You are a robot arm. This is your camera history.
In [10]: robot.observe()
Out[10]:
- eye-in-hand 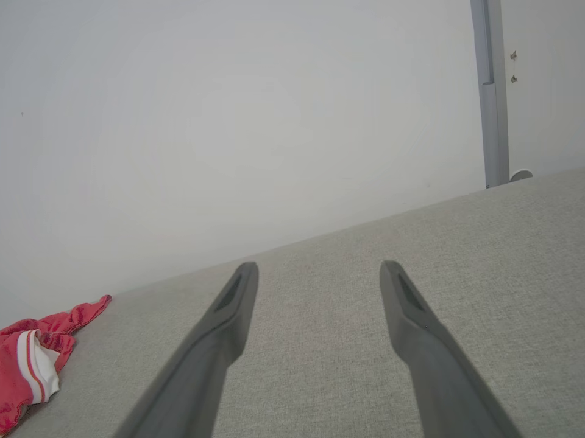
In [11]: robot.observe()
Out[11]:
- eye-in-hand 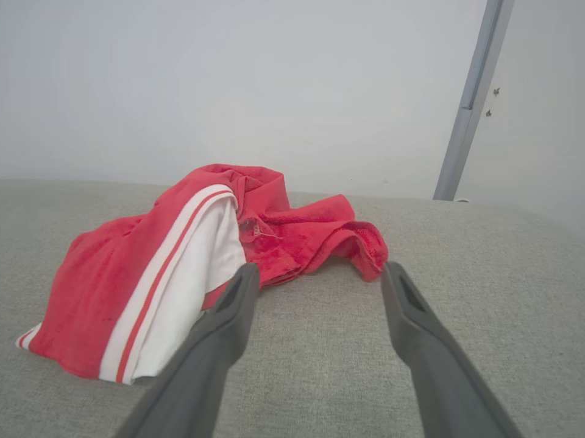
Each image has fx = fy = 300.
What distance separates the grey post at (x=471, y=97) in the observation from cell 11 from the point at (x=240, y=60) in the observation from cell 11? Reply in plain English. The 3D distance between the grey post at (x=471, y=97) in the observation from cell 11 and the point at (x=240, y=60) in the observation from cell 11 comes to 38.4 cm.
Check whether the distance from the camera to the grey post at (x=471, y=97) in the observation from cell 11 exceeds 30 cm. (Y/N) Y
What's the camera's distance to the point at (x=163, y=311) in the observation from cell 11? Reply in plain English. The z-distance from the camera to the point at (x=163, y=311) in the observation from cell 11 is 18.1 cm.
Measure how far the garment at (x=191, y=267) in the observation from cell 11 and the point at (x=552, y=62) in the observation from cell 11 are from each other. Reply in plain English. A straight line from the garment at (x=191, y=267) in the observation from cell 11 to the point at (x=552, y=62) in the observation from cell 11 would be 62.2 cm long.
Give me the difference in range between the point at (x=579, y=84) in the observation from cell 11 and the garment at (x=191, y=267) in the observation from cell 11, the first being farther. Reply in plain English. Depth-wise, the point at (x=579, y=84) in the observation from cell 11 exceeds the garment at (x=191, y=267) in the observation from cell 11 by 26.2 cm.
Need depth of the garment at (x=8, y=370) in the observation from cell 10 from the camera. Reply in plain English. The estimated depth of the garment at (x=8, y=370) in the observation from cell 10 from the camera is 35.5 cm.
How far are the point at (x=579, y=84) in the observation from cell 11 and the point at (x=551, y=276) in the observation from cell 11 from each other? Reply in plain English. The 3D distance between the point at (x=579, y=84) in the observation from cell 11 and the point at (x=551, y=276) in the observation from cell 11 comes to 42.8 cm.
